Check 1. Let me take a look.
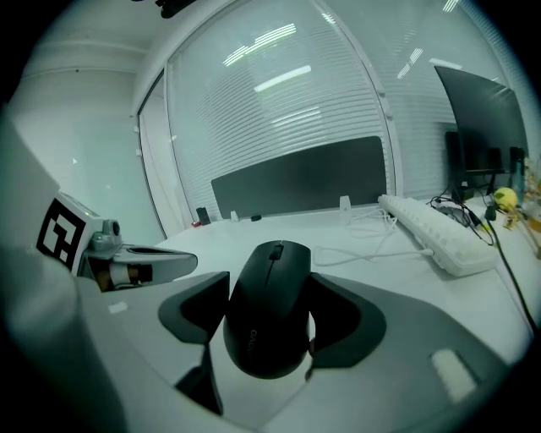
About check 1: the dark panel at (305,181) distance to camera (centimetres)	46.4
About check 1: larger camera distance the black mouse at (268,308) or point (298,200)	point (298,200)
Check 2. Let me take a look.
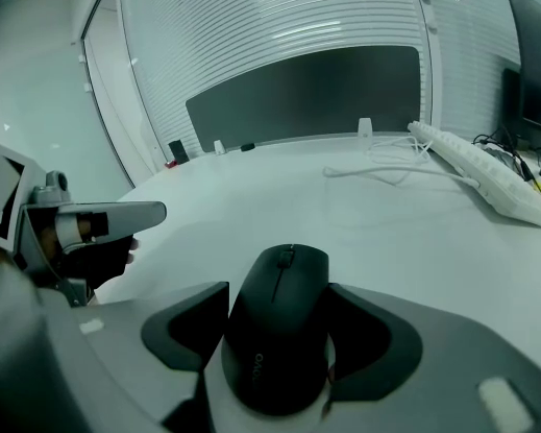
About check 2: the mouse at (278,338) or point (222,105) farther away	point (222,105)
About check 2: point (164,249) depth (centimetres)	20.6
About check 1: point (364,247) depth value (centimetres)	22.6
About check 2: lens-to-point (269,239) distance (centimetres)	17.0
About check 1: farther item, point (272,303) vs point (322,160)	point (322,160)
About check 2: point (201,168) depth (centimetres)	49.7
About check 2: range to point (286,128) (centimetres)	44.7
